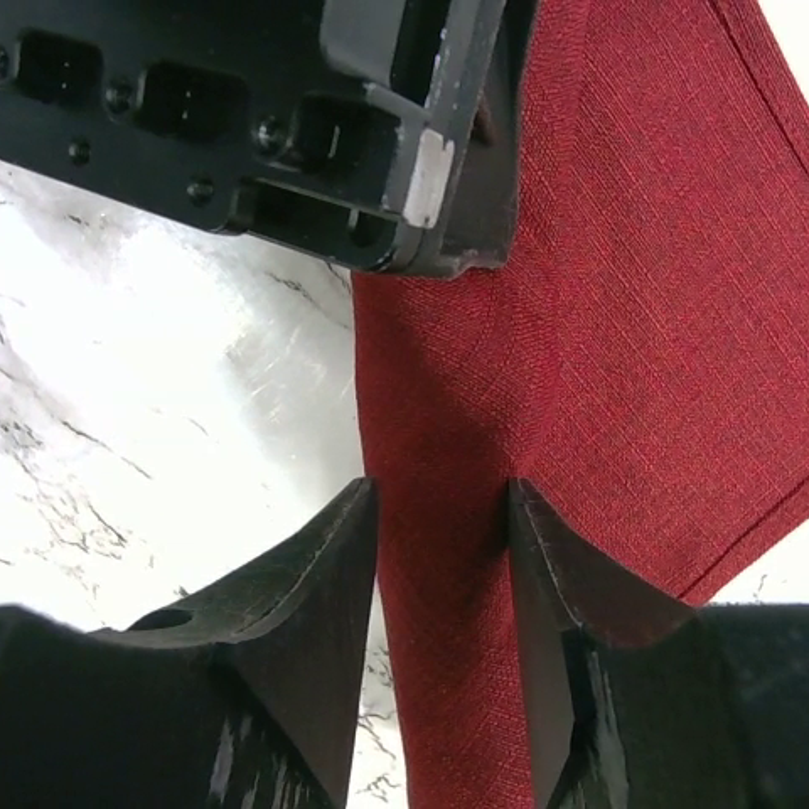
lateral offset of the cloth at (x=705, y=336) from the gripper fingers?
A. right 7 cm
B. left 7 cm
A. right 7 cm
